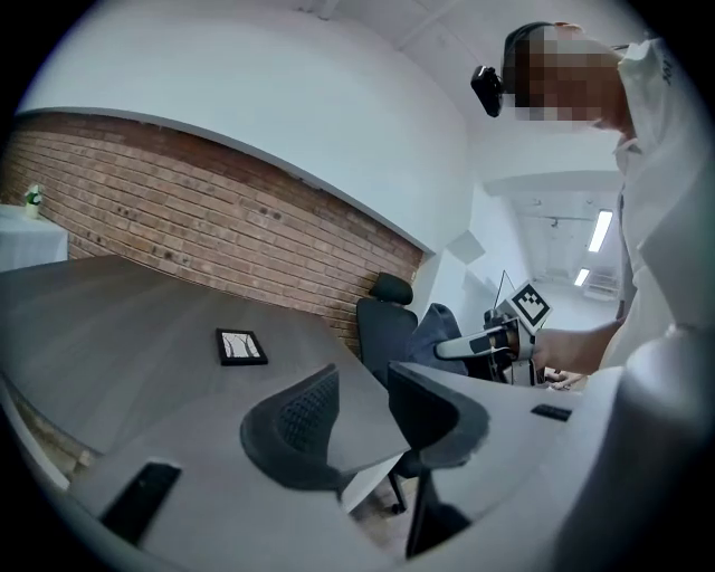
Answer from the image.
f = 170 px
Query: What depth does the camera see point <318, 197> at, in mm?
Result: 855 mm
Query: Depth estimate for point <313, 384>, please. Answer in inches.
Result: 3.1 in
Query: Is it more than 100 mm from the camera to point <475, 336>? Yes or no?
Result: Yes
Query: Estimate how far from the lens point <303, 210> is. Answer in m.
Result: 0.830 m
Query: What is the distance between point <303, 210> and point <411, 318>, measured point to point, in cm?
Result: 98.8 cm
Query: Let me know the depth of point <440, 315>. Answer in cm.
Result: 24.1 cm
